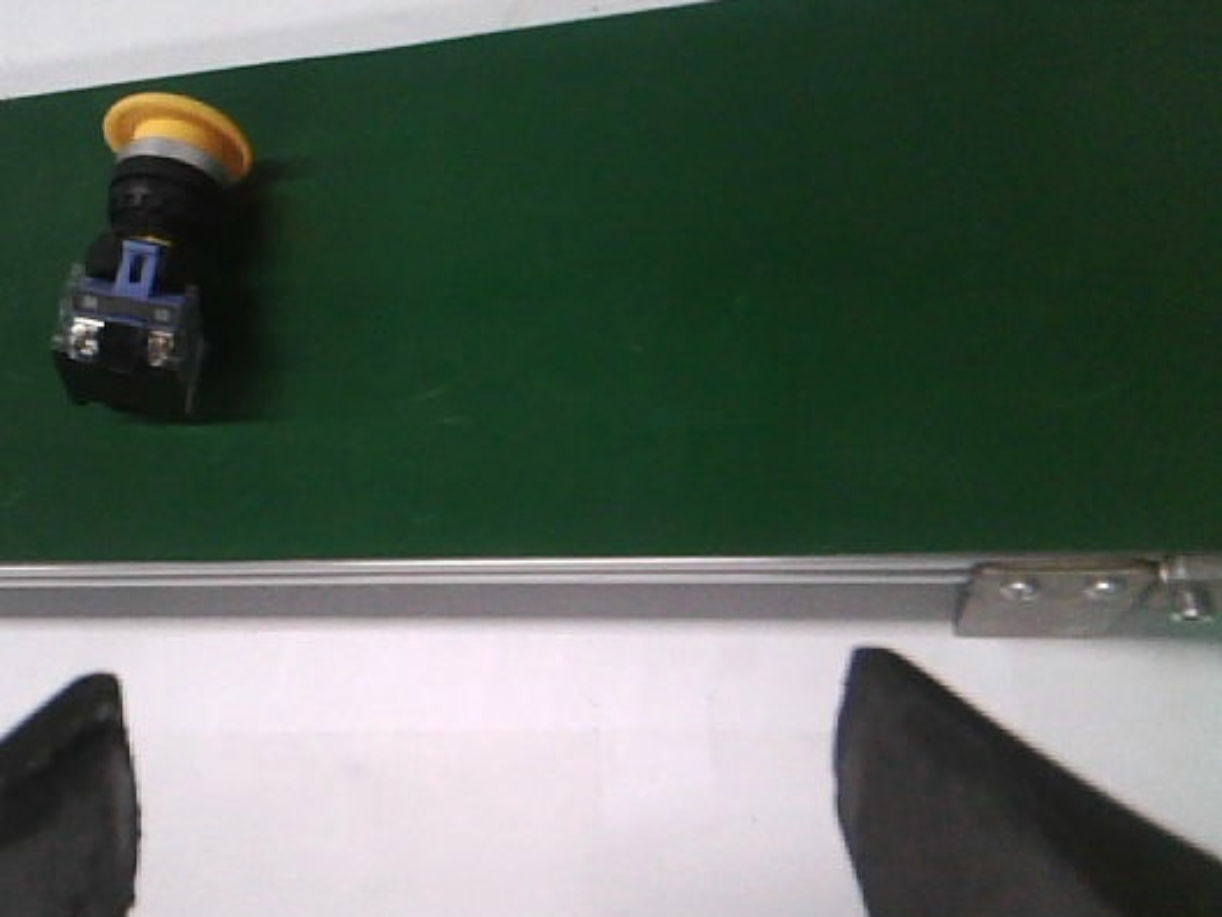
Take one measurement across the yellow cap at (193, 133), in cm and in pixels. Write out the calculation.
True size ≈ 3.6 cm
Edge pixels: (108, 113), (250, 147)
Apparent size = √((250 − 108)² + (147 − 113)²) = 146 px
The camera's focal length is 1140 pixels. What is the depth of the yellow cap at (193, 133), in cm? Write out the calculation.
Depth = focal length × true size / apparent size = 1140 × 3.6 / 146 = 28.1 cm
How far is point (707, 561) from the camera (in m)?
0.254
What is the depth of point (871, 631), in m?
0.305
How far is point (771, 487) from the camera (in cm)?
25.4
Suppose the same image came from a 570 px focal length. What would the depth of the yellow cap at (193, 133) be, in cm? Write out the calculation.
Depth = focal length × true size / apparent size = 570 × 3.6 / 146 = 14.1 cm
